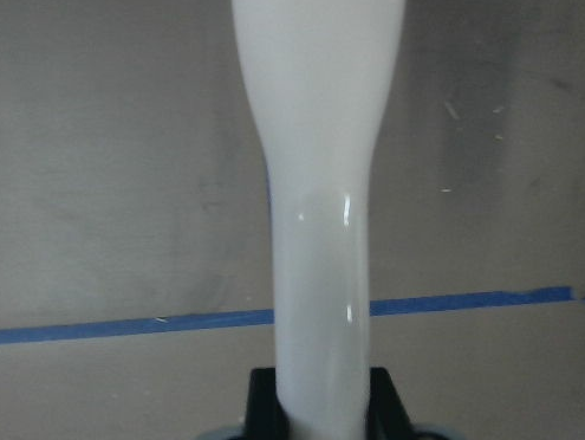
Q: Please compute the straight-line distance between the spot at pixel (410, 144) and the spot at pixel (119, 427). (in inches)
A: approximately 9.3 inches
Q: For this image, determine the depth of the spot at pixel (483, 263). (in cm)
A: approximately 28.7 centimetres
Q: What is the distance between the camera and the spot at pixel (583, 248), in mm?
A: approximately 286 millimetres
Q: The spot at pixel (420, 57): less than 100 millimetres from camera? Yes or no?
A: no
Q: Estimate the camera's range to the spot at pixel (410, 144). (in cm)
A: approximately 25.6 centimetres
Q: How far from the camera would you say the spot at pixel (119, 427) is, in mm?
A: approximately 329 millimetres
